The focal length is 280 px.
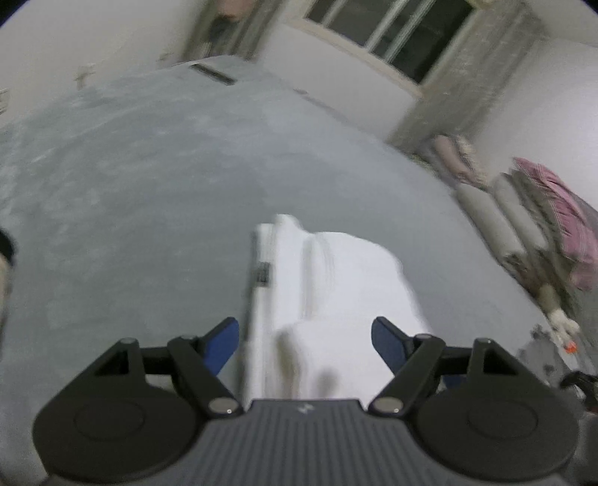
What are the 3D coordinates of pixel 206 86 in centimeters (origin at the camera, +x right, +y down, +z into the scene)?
(-21.0, -35.4, 47.0)

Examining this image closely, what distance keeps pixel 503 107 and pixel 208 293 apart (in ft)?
9.983

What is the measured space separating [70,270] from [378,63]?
2.652 metres

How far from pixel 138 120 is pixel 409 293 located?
406mm

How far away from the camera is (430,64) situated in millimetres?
2041

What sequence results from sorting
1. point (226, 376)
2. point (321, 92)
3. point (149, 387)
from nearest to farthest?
point (149, 387)
point (226, 376)
point (321, 92)

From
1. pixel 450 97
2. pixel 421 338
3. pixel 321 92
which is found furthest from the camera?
pixel 450 97

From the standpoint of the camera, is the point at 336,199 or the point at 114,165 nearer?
the point at 114,165

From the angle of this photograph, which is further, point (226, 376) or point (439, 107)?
point (439, 107)

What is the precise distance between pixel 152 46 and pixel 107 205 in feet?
5.905

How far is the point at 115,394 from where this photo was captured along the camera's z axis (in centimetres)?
5.3

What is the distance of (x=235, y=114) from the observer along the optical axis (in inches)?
16.85

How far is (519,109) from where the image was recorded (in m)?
1.766

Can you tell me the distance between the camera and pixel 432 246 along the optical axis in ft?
1.476

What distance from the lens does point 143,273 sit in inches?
6.74

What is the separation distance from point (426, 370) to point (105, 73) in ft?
5.516

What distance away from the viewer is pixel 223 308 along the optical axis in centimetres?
18.9

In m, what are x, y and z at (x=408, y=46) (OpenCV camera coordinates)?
(0.955, -2.000, 1.933)

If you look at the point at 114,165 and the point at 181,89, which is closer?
the point at 114,165

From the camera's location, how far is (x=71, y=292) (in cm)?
13.0

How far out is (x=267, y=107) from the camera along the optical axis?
538 millimetres

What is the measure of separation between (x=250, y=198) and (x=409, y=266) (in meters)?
0.225

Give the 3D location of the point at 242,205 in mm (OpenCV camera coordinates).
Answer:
(-66, -52, 274)
